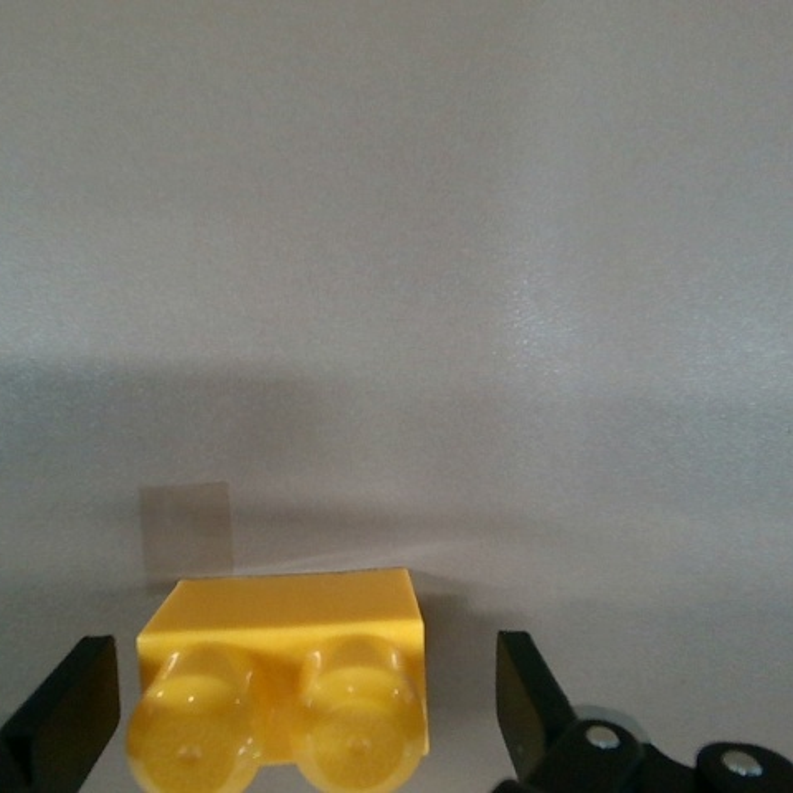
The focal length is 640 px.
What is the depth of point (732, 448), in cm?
17.7
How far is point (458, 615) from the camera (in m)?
0.177
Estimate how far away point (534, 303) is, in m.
0.175
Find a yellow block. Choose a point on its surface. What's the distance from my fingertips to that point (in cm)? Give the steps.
Where the fingertips would meet: at (310, 645), depth ≈ 16.4 cm
Yellow block: at (266, 669), depth ≈ 13.9 cm
Ahead = object depth − fingertip depth = 13.9 − 16.4 = -2.5 cm
Right of the fingertips ≈ -0.8 cm
Down from the fingertips ≈ -0.4 cm
Distance = √(ahead² + right² + down²) = √((-2.5)² + (-0.8)² + (-0.4)²) = 2.7 cm
